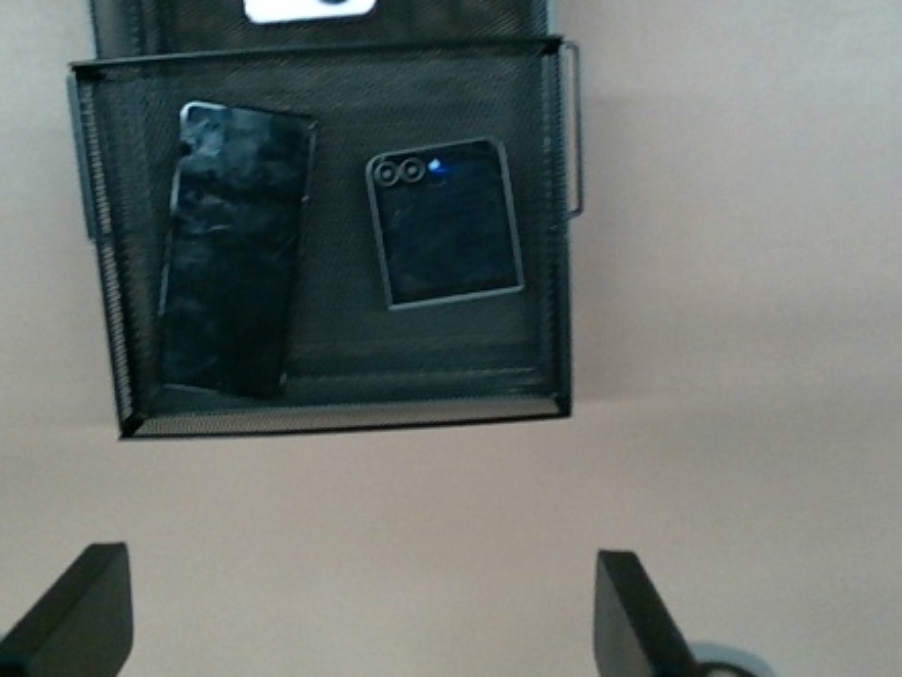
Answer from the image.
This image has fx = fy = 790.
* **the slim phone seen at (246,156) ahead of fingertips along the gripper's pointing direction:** 0.269 metres
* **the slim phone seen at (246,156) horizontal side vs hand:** left
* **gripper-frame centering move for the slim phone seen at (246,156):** left: 0.080 metres, up: 0.095 metres
